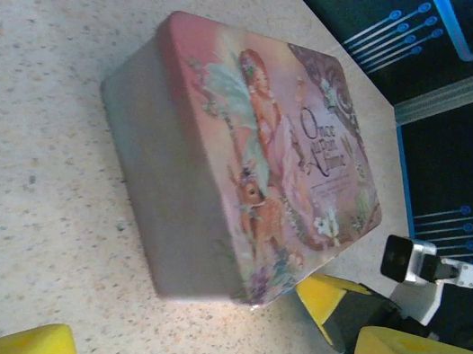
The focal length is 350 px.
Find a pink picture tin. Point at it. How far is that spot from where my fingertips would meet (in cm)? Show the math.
Where the fingertips would meet: at (214, 343), depth ~ 9.3 cm
Pink picture tin: at (238, 143), depth ~ 21.4 cm
Forward = object depth - fingertip depth = 21.4 - 9.3 = 12.1 cm
Right of the fingertips ~ 1.7 cm
Down from the fingertips ~ -7.8 cm
Straight-line distance = sqrt(forward**2 + right**2 + down**2) = sqrt(12.1**2 + 1.7**2 + (-7.8)**2) = 14.5 cm
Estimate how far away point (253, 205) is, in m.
0.213
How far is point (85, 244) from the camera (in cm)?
22.5
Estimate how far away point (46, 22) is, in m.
0.233
